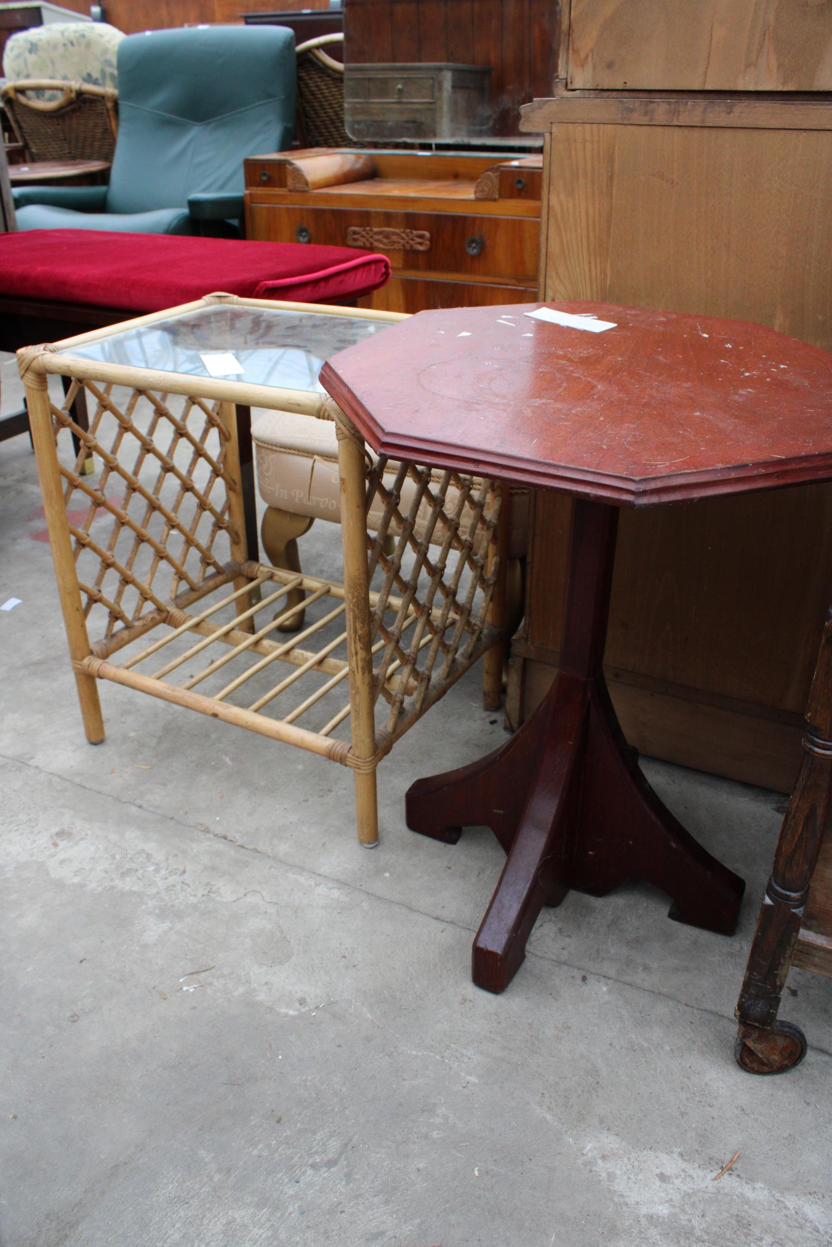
Need to know the nearer one: the small wooden box seen at (416, 101) or point (509, 774). -> Point (509, 774).
How far into the scene is the glass table top seen at (236, 345), counting from the camera? -> 1.72 metres.
Taking depth into account, what's the distance between point (509, 774) and the glass table top seen at (236, 345)? -> 0.63 metres.
What's the depth of point (761, 838) in this frame? -> 1.71 metres.
Find the depth of point (51, 1069). -> 1.43 metres.
Find the distance between the small wooden box seen at (416, 101) and point (113, 936). -> 2.19 metres.
How far does the camera sit from point (113, 936)? -> 1.57 metres.
Between point (51, 1069) and point (761, 838), how far is it? -> 0.88 metres.
